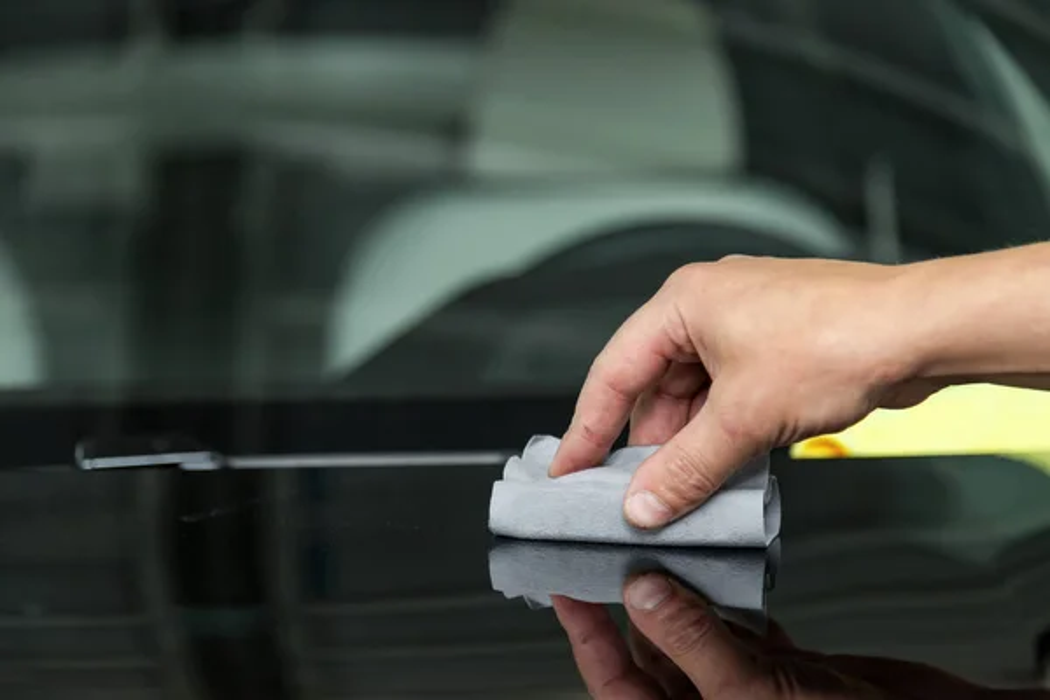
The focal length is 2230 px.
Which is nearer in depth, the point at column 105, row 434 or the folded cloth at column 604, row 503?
folded cloth at column 604, row 503
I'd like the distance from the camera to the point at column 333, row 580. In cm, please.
82.4
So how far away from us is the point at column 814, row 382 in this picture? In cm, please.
79.8
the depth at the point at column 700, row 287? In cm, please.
83.0
